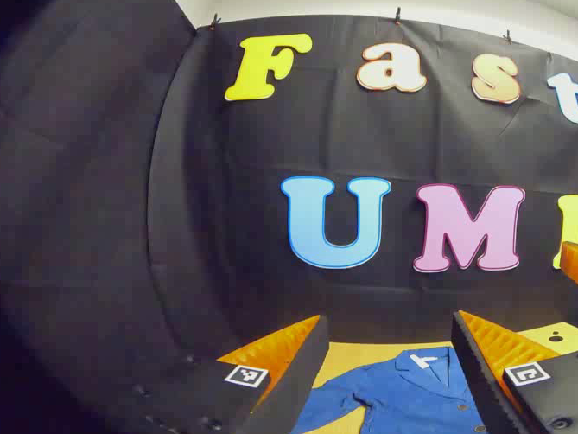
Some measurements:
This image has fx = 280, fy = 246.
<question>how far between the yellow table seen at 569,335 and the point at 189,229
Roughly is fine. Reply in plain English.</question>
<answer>Close to 134 cm.</answer>
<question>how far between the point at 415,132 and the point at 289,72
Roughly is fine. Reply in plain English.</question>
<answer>Close to 49 cm.</answer>
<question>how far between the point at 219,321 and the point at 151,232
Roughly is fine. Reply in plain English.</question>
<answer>Close to 42 cm.</answer>
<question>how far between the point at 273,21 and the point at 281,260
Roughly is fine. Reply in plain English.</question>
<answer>Close to 103 cm.</answer>
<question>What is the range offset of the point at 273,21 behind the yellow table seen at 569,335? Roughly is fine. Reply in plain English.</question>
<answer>About 40 cm.</answer>
